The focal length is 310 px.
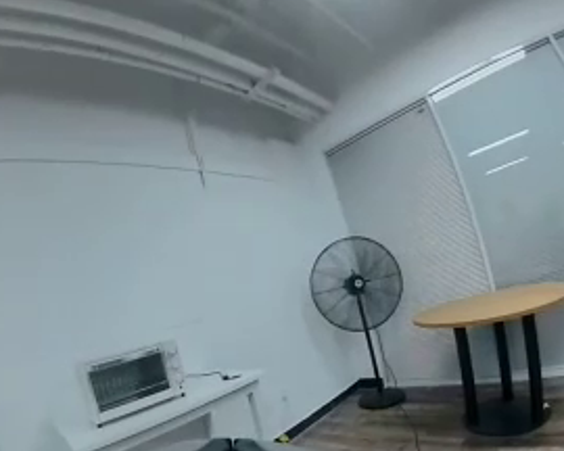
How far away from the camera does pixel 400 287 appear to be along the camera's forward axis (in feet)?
8.135

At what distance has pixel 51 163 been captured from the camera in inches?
59.88

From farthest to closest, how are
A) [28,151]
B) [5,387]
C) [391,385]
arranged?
[391,385] > [28,151] > [5,387]

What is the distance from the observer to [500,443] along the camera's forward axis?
4.272ft

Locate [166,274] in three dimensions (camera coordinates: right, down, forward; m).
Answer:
(-0.694, 0.282, 1.798)

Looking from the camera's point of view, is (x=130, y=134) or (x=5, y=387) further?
(x=130, y=134)

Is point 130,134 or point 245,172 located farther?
point 245,172

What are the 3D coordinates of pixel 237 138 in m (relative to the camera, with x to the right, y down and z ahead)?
(-0.375, -0.757, 2.744)

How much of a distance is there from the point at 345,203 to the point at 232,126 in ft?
4.061

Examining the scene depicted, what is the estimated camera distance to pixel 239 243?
7.594ft

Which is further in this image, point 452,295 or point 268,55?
point 268,55

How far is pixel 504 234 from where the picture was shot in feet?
7.108

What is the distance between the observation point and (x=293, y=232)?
2.808m

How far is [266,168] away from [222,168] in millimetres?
510

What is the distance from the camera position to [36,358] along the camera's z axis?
3.681ft

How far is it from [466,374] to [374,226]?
148.3 cm

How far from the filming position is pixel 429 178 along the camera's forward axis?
8.328 feet

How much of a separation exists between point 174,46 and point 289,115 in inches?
66.90

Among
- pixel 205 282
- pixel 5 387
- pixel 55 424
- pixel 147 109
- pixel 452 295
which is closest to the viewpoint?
pixel 5 387

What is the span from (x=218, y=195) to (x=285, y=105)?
1.058m

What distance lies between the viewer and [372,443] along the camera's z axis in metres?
1.693

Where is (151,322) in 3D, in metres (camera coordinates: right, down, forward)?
(-0.734, 0.534, 1.620)

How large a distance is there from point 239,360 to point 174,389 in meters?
0.856
